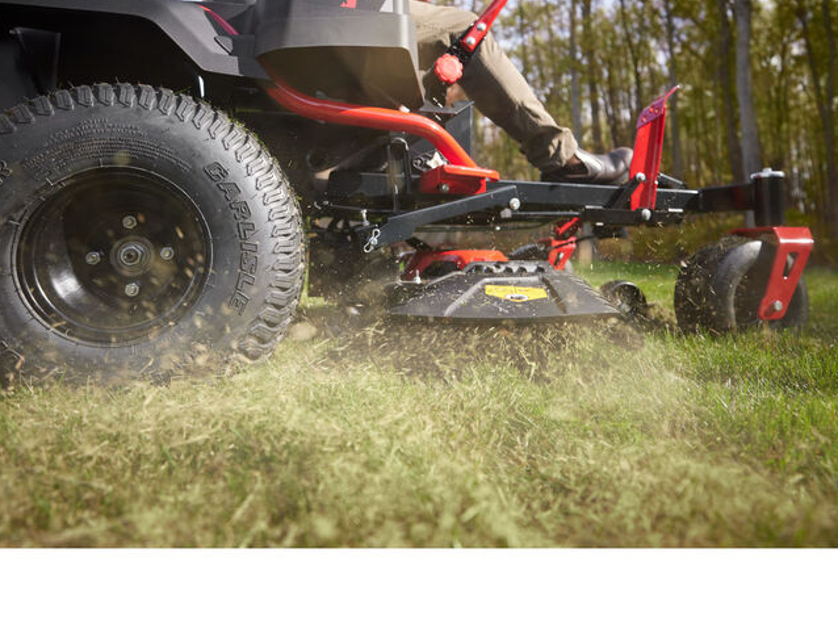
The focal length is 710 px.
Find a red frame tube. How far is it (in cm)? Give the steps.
Location: (364, 116)
Edge pixels: (204, 8), (498, 176)
Size in the image = √((498 - 204)² + (176 - 8)²) = 339 px
True size ≈ 58.6 cm
Depth = focal length · true size / size in the image = 710 · 58.6 / 339 = 122.7 cm
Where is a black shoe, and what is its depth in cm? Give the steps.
Location: (593, 168)
Edge pixels: (540, 178), (629, 162)
Size in the image = √((629 - 540)² + (178 - 162)²) = 90 px
True size ≈ 19.4 cm
Depth = focal length · true size / size in the image = 710 · 19.4 / 90 = 153.0 cm
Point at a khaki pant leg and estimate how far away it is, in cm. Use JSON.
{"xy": [494, 86], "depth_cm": 144.3}
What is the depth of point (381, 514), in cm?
80.3
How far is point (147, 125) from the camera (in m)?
1.031
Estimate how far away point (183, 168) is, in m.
1.029
